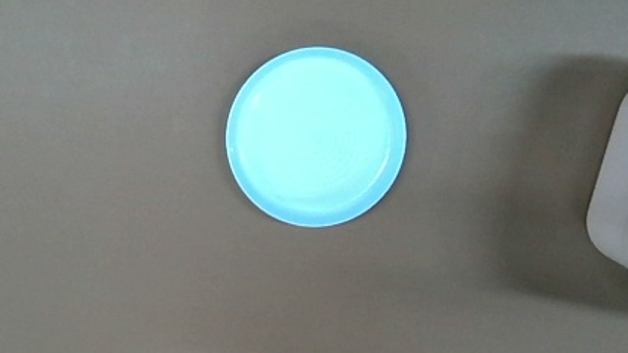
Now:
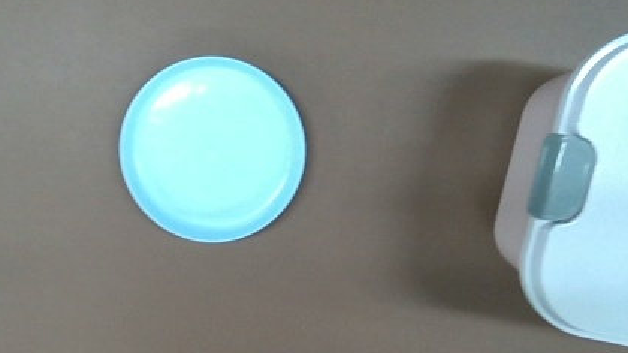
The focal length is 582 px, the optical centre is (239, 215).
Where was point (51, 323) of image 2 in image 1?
[148, 303]
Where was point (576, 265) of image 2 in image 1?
out of view
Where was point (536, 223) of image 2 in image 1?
out of view
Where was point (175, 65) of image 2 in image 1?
[283, 54]
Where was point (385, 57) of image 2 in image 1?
[485, 51]
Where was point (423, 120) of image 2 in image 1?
[520, 112]
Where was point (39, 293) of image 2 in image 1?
[137, 274]
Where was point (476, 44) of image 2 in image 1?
[575, 39]
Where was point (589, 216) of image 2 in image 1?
out of view
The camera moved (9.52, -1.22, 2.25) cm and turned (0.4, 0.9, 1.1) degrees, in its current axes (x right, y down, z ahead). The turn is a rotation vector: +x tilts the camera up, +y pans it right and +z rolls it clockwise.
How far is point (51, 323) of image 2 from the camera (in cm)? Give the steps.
In image 1: (148, 303)
Lens distortion: small
With the camera's turn undone = (148, 303) rotated by (-0.4, -0.9, -1.1) degrees = (140, 309)
Parallax in x = 140 - 51 = 89 px
Pixels from centre = 140 - 239 = -99 px
Depth = (focal length * move right - pixels from centre * move ahead) / parallax = (582 * 9.52 - (-99) * 2.25) / 89 = (5540.64 - (-222.75)) / 89 = 5763.39 / 89 = 64.8 cm
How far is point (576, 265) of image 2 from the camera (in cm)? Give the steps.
In image 1: out of view, so can't triangulate
Estimated depth ~ 43.8 cm
